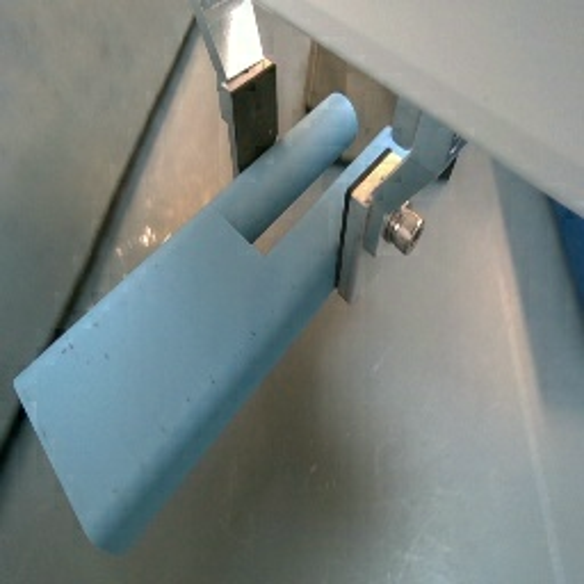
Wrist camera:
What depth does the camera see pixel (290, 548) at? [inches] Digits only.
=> 6.0
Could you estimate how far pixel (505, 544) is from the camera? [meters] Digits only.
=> 0.153
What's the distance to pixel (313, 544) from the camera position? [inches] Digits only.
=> 6.0
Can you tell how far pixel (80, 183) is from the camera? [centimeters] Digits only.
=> 21.8
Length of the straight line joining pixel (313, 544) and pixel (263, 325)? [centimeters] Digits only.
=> 8.3
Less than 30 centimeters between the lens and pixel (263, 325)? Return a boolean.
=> True
